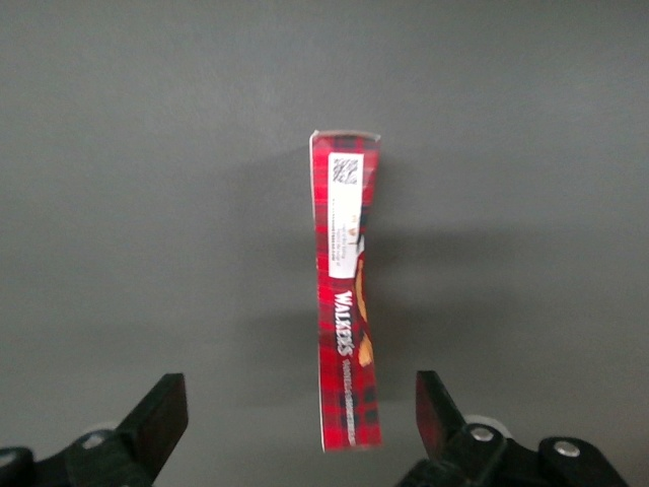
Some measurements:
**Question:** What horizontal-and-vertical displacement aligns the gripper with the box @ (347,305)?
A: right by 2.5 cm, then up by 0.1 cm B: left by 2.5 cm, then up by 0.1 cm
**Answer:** A: right by 2.5 cm, then up by 0.1 cm

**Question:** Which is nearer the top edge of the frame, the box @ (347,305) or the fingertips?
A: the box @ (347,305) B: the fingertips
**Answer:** A: the box @ (347,305)

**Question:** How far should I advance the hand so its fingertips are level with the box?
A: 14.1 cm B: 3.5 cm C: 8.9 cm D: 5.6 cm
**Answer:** C: 8.9 cm

